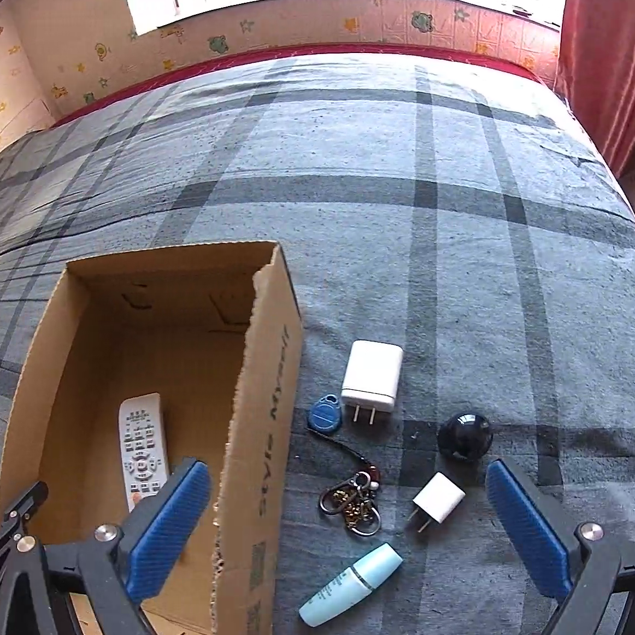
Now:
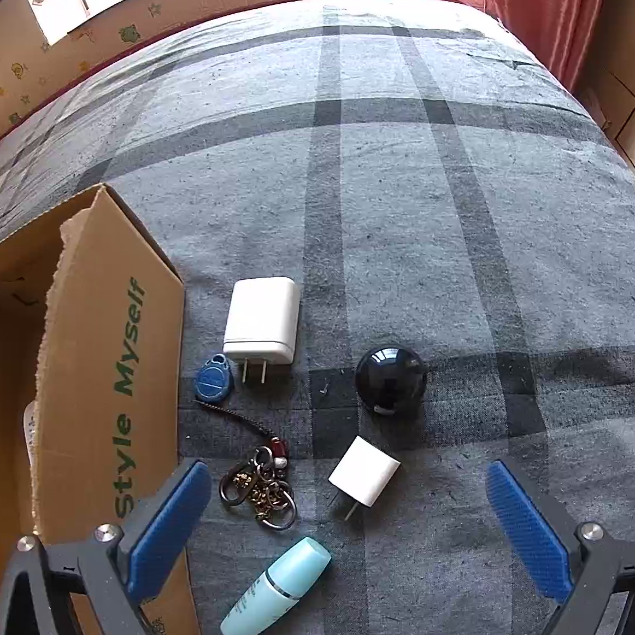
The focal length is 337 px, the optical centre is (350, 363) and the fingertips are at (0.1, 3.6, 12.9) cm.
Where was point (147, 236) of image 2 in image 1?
[292, 288]
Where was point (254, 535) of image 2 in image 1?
[341, 539]
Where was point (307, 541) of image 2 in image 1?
[387, 546]
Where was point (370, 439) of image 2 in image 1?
[446, 475]
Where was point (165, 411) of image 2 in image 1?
[286, 434]
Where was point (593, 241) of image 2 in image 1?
[619, 342]
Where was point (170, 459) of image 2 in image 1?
[283, 473]
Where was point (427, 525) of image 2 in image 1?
[472, 543]
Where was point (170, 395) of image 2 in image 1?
[288, 422]
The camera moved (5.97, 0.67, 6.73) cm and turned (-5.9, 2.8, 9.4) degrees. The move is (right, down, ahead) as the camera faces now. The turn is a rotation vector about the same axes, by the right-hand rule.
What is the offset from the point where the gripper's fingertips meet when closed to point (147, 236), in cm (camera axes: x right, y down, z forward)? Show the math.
Match in image 1: (292, 288)
Lens distortion: too large to triangulate
Estimated depth ≈ 16.8 cm
Right of the camera ≈ -12.5 cm
Down from the camera ≈ -7.8 cm
From the fingertips = (right, down, depth) - fingertips = (-12.5, -7.8, 16.8) - (0.1, 3.6, 12.9) = (-12.6, -11.4, 3.9) cm
Is that point where the fingertips would close? no
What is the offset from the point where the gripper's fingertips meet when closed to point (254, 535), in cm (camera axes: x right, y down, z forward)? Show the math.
Match in image 1: (341, 539)
Lens distortion: too large to triangulate
Estimated depth ≈ 17.7 cm
Right of the camera ≈ -5.7 cm
Down from the camera ≈ 10.3 cm
From the fingertips = (right, down, depth) - fingertips = (-5.7, 10.3, 17.7) - (0.1, 3.6, 12.9) = (-5.8, 6.7, 4.8) cm
Is that point where the fingertips would close? no
